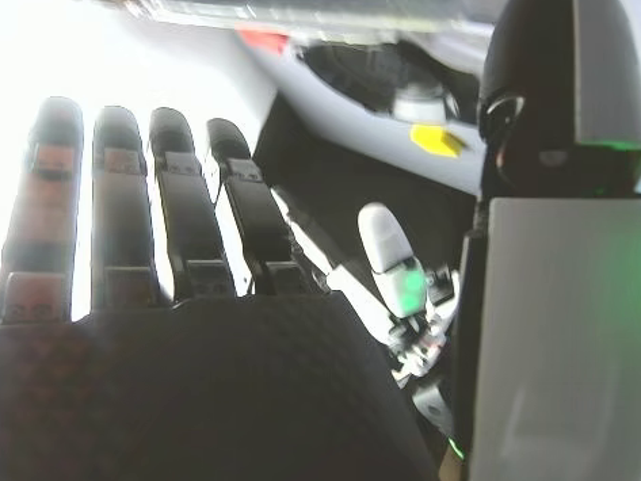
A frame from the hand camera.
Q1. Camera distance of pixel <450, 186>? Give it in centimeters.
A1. Approximately 80.4 cm.

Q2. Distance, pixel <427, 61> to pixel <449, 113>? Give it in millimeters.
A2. Roughly 79 mm.

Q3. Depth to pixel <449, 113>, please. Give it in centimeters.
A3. I'd say 43.8 cm.

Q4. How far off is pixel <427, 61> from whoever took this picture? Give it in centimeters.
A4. About 37.2 cm from the camera.

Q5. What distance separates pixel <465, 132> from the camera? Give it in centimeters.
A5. Its depth is about 52.1 cm.

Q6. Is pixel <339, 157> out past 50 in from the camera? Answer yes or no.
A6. no

